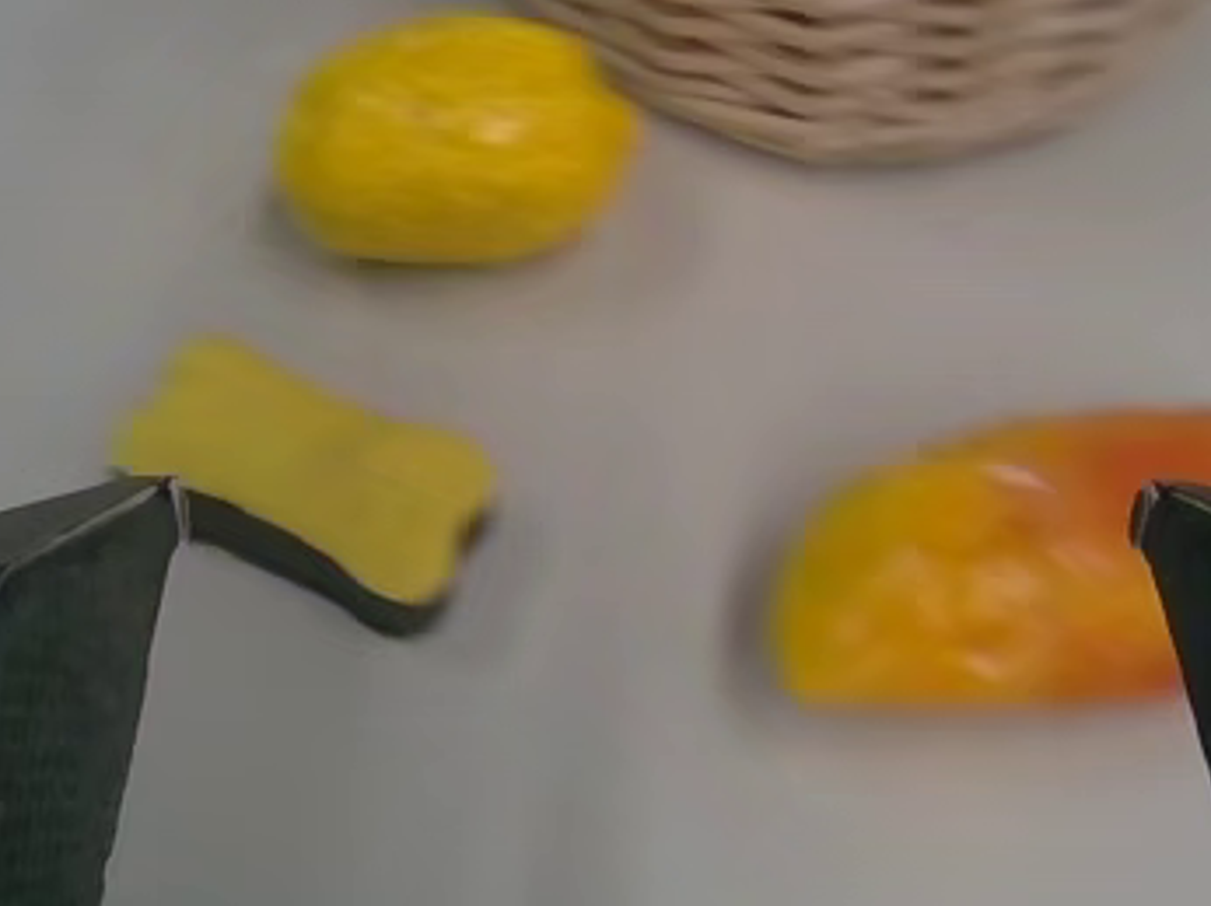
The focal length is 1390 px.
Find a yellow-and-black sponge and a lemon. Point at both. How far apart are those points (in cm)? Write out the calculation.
Yellow-and-black sponge: pixel (358, 505), depth: about 25.4 cm
Lemon: pixel (460, 138), depth: about 27.4 cm
Difference across the image: about 7.3 cm
Depth difference = 27.4 - 25.4 = 2.0 cm
Total distance = sqrt(difference across the image^2 + depth difference^2) = sqrt(7.3^2 + 2.0^2) = 7.6 cm
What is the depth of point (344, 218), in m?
0.28
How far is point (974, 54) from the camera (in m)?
0.30
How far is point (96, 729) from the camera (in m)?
0.09
